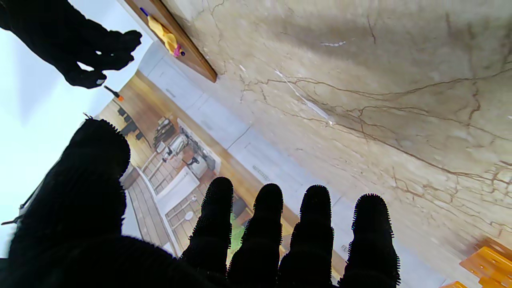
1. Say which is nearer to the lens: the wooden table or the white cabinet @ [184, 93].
The wooden table is nearer the lens.
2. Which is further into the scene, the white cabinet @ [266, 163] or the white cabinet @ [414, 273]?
The white cabinet @ [266, 163], by depth.
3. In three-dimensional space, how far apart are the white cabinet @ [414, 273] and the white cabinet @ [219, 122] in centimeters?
Just about 72.9 centimetres.
